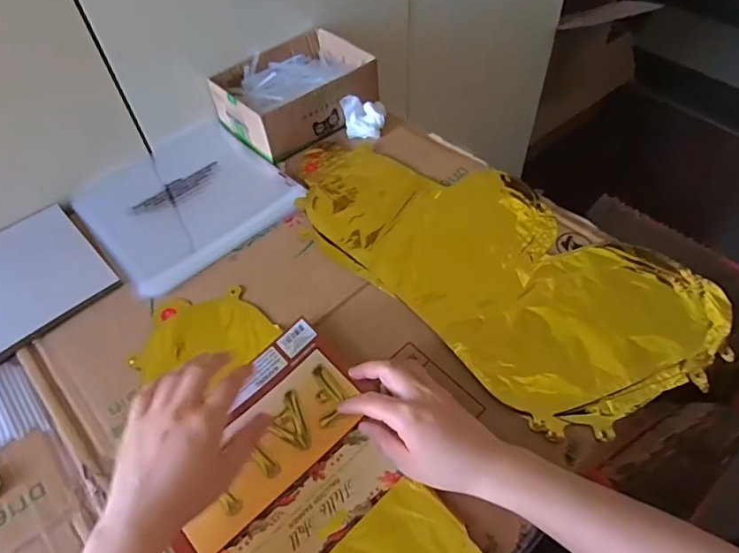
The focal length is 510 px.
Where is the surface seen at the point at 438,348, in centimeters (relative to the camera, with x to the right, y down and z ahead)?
(6.3, 6.6, 47.1)

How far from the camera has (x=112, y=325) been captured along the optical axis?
1.649ft

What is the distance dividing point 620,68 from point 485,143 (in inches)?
21.20

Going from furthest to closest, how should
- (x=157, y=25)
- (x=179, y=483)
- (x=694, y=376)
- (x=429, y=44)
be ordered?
(x=429, y=44) > (x=157, y=25) > (x=694, y=376) > (x=179, y=483)

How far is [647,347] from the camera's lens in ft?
1.53

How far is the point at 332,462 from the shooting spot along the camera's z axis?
41.5cm

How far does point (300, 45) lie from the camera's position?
0.71m

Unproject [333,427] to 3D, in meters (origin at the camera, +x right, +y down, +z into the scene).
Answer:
(-0.030, 0.126, 0.430)

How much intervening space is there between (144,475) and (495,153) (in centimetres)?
131.0

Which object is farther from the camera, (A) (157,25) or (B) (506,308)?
(A) (157,25)

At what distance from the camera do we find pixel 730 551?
33.1 centimetres

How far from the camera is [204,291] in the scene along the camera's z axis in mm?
522

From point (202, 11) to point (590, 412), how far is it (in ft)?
2.10

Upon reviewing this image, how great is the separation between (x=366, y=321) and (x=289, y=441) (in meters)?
0.13

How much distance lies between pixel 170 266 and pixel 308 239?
0.15 meters

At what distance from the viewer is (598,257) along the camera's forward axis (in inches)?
20.68

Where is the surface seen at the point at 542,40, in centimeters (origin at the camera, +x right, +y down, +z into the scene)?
(41.4, -56.6, 121.9)

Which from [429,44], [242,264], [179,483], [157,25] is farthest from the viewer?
[429,44]

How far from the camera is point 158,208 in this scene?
60.7cm

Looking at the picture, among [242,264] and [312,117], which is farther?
[312,117]

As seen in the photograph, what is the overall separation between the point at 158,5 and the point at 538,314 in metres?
0.57

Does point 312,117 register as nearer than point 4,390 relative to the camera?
No

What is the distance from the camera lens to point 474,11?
1.28m
